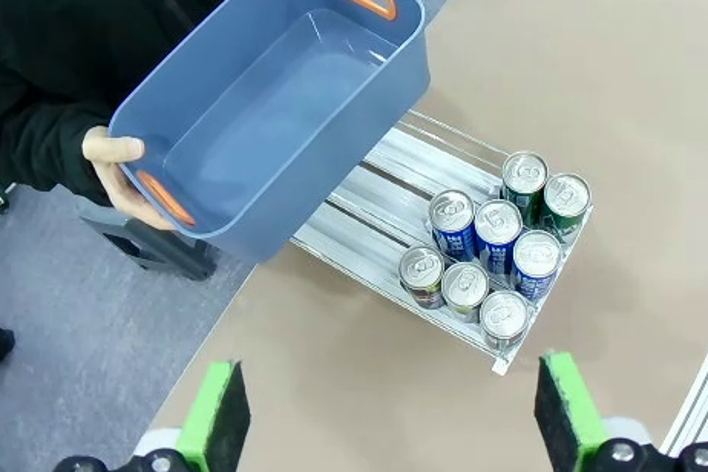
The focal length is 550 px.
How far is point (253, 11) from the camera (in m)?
0.530
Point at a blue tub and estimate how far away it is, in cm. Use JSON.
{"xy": [296, 75], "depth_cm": 57.4}
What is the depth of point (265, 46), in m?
0.572
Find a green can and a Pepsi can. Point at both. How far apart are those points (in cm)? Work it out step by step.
Green can: pixel (566, 190), depth ≈ 58.3 cm
Pepsi can: pixel (449, 210), depth ≈ 60.2 cm
Gap across the image ≈ 12.9 cm
Depth gap = 60.2 - 58.3 = 1.9 cm
Total distance = sqrt(gap across the image^2 + depth gap^2) = sqrt(12.9^2 + 1.9^2) = 13.0 cm
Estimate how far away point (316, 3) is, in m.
0.579
